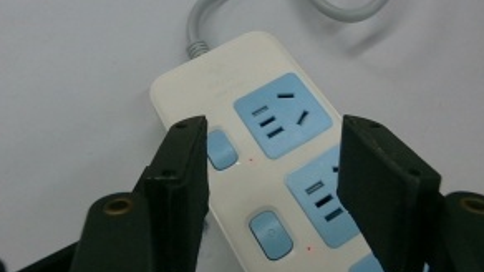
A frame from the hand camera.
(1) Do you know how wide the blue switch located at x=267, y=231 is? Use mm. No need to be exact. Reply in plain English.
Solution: The physical width of the blue switch located at x=267, y=231 comes out to 10 mm.
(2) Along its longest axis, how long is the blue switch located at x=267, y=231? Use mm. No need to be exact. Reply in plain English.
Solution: The length of the blue switch located at x=267, y=231 is about 18 mm.
